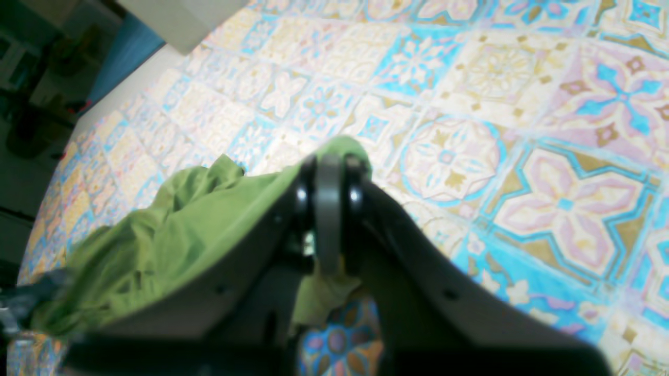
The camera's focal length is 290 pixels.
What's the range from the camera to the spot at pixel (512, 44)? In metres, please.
0.258 m.
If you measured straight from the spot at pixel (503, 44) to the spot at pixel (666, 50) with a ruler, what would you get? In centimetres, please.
10.9 cm.
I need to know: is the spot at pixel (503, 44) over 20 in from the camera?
No.
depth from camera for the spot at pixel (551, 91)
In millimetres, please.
226 mm.
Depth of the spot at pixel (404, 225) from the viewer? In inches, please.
3.1 in.
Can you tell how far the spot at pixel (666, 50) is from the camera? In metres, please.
0.197 m.
